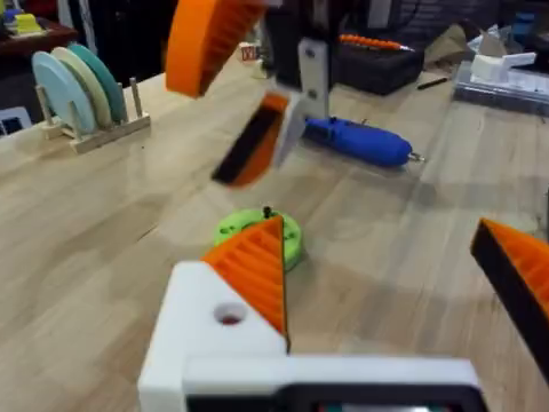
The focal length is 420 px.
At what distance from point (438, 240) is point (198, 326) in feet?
1.295

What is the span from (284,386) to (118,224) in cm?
40.1

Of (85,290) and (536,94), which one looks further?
(536,94)

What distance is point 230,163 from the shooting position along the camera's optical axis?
300mm

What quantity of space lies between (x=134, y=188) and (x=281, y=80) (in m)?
0.273

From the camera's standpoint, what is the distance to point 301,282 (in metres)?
0.391

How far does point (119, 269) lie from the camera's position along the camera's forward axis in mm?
396

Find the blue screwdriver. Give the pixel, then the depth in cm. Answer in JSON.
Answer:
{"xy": [361, 140], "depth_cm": 56.1}

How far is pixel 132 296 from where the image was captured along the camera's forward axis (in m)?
0.369

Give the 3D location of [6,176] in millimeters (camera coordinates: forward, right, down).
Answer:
(518, -328, -36)

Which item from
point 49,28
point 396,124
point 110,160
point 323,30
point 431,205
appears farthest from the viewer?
point 49,28

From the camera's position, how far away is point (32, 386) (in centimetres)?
29.9

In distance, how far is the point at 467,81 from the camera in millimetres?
776

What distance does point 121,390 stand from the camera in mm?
298

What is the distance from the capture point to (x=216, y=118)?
0.679m

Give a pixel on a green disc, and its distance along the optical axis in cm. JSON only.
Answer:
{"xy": [293, 244], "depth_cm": 40.4}

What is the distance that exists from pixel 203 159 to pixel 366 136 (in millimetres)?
224

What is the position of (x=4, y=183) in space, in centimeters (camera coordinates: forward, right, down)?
(50.6, -32.4, -2.7)
